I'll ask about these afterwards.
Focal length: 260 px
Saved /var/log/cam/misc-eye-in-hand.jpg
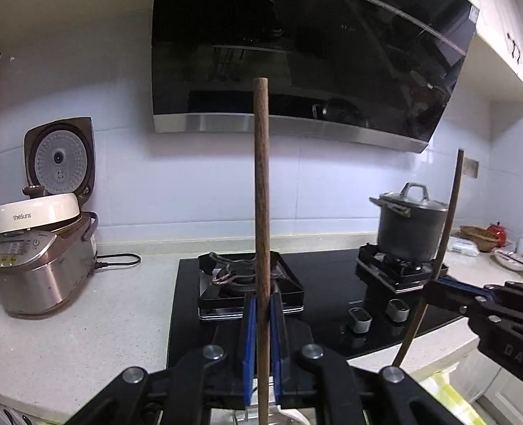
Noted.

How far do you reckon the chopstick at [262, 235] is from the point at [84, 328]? About 493 millimetres
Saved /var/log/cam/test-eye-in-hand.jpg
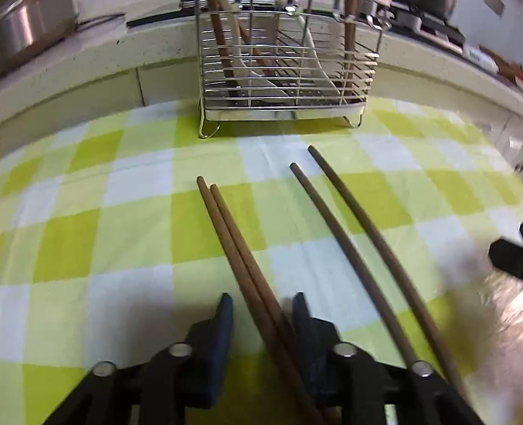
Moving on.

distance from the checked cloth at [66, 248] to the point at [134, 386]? About 133 millimetres
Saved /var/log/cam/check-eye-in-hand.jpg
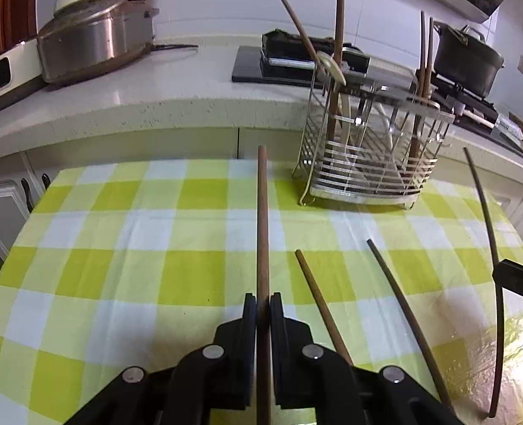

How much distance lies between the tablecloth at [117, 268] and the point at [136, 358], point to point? About 89 millimetres
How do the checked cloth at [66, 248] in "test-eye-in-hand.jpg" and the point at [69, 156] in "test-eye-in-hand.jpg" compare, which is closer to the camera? The checked cloth at [66, 248] in "test-eye-in-hand.jpg"
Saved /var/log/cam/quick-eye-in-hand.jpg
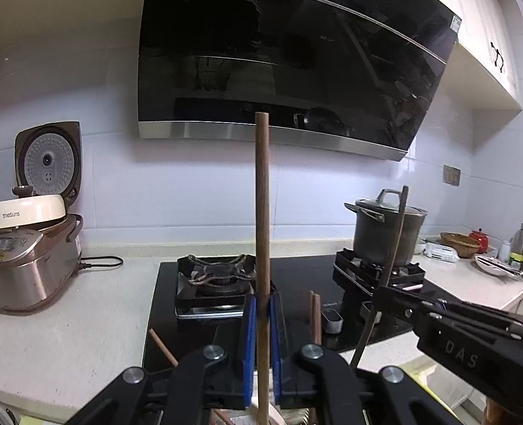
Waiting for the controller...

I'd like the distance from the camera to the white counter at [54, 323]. About 372 millimetres
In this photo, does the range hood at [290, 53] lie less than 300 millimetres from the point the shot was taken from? Nope
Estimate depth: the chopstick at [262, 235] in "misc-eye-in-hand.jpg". About 112 millimetres
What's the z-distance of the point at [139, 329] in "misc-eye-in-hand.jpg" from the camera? About 415 millimetres
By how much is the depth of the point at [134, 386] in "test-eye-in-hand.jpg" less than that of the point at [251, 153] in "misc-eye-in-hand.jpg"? 722 millimetres
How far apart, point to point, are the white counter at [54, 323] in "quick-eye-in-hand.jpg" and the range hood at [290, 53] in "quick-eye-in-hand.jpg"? About 819 millimetres
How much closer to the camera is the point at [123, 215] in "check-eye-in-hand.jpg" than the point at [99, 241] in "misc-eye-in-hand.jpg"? 466 millimetres
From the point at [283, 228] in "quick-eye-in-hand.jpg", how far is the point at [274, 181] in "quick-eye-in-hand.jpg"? About 168 millimetres
